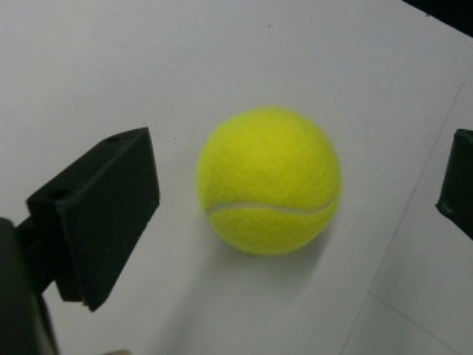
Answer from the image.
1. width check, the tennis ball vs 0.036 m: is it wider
yep
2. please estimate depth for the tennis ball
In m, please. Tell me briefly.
I'd estimate 0.122 m.
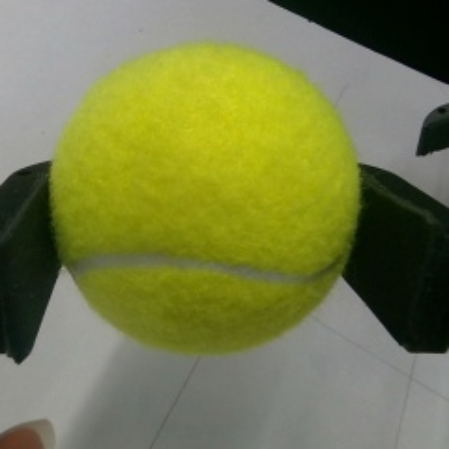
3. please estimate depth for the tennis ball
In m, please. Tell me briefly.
I'd estimate 0.073 m.
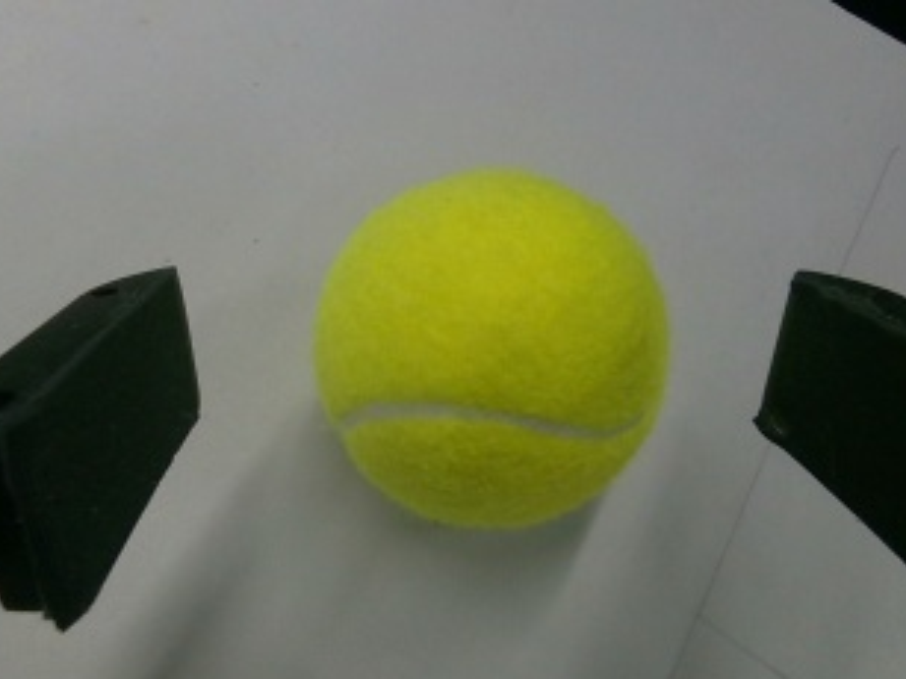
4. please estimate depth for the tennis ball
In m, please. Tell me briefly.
I'd estimate 0.091 m.
